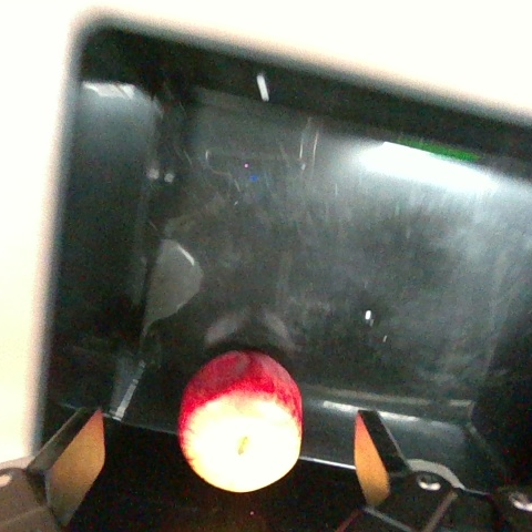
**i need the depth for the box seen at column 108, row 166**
Approximately 7.6 inches.

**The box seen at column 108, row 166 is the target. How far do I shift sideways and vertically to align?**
Left by 2.2 inches / up by 4.2 inches.

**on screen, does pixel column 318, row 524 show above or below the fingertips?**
Below.

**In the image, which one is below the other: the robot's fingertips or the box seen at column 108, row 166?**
The robot's fingertips.

